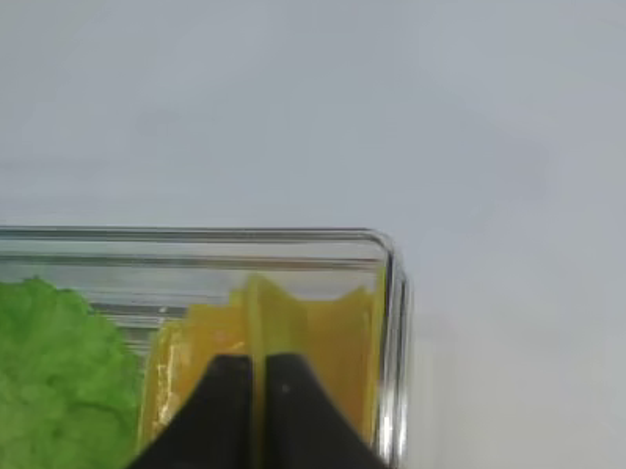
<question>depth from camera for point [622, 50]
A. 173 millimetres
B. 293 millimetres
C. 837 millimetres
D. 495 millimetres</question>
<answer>B</answer>
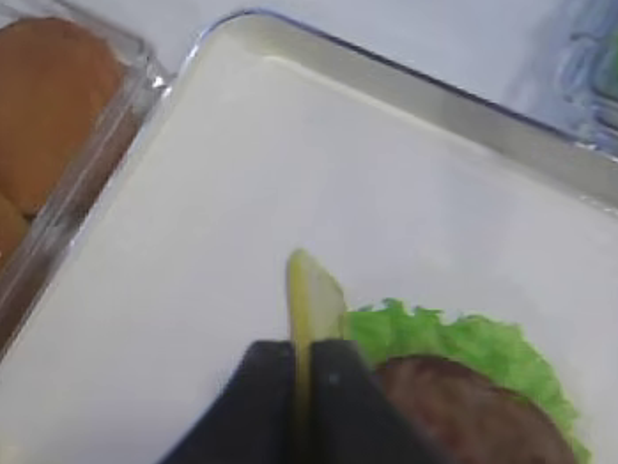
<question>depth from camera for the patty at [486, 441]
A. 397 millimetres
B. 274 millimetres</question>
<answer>B</answer>
